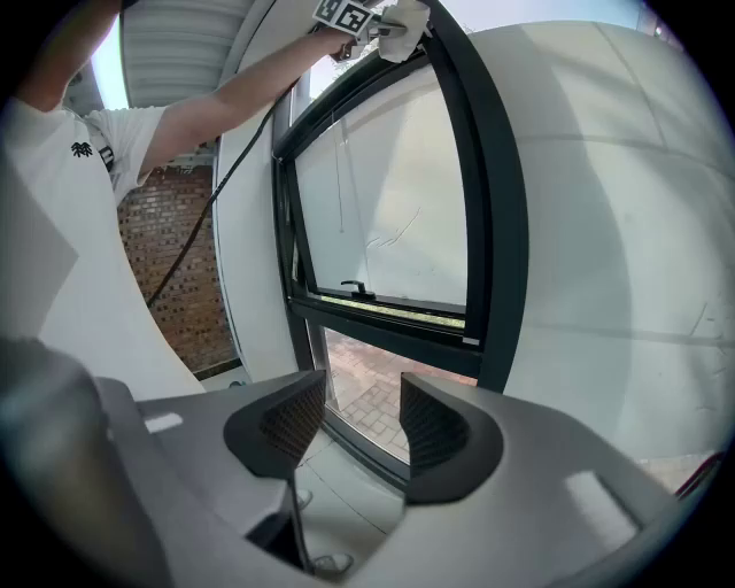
Depth estimate for the point at (476,152), please. Roughly is fine. Answer in a sentence.
Answer:
Relative to the camera, the point at (476,152) sits at a depth of 21 cm.
Depth estimate for the point at (286,343), please. Roughly is fine. Answer in a sentence.
Answer:
Relative to the camera, the point at (286,343) sits at a depth of 87 cm.
Depth estimate for the point at (356,415), please. Roughly is fine. Answer in a sentence.
Answer:
Relative to the camera, the point at (356,415) sits at a depth of 114 cm.
